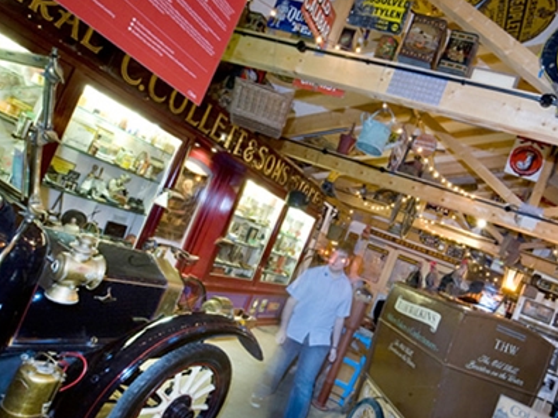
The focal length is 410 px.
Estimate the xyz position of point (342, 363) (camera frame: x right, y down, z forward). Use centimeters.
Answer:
(85, 204, 519)

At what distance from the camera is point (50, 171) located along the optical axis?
5.00 metres

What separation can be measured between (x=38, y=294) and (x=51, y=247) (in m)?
0.31

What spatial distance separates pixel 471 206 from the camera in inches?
301

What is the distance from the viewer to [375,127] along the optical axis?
5129mm

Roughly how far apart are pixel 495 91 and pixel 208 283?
542cm

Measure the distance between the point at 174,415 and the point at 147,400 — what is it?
283 millimetres

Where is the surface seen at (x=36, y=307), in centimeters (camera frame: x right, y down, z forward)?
(-140, 59, 258)

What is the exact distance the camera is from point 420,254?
50.5ft

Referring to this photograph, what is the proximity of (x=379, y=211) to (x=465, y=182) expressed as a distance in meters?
2.85

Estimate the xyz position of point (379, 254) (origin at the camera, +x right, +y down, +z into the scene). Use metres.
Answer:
(4.12, 1.89, 16.12)

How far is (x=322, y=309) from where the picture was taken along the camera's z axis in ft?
12.8

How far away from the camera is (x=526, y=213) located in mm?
7120

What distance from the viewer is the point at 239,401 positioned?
4460 mm

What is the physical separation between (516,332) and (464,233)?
9.71m

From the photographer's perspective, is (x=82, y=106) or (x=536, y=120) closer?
(x=536, y=120)

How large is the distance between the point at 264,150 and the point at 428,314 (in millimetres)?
5006

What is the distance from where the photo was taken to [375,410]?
3.34 meters

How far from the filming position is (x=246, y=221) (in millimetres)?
8299

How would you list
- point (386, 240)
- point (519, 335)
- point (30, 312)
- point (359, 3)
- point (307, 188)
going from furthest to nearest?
point (386, 240) → point (307, 188) → point (359, 3) → point (519, 335) → point (30, 312)

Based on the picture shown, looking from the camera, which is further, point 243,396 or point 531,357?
point 243,396

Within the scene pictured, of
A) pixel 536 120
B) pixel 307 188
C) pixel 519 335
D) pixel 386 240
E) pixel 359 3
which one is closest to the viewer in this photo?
pixel 519 335

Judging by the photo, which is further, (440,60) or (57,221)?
(440,60)
